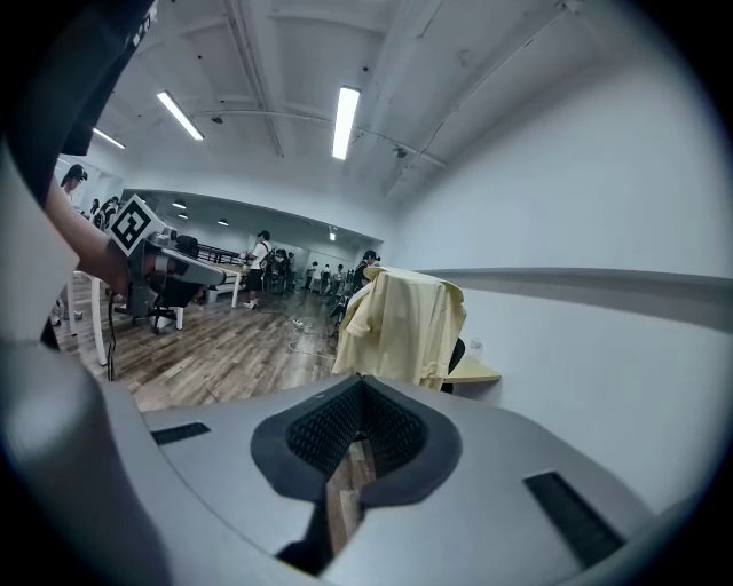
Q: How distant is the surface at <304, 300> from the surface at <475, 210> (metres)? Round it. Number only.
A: 5.3
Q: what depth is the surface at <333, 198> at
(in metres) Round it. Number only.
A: 3.4
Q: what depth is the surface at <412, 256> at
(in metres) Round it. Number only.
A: 2.7
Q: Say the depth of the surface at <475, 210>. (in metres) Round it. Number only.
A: 1.4
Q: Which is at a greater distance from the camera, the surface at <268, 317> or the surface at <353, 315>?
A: surface at <268, 317>
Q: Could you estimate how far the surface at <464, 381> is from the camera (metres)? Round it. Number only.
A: 0.9
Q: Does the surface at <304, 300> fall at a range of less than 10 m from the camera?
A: Yes
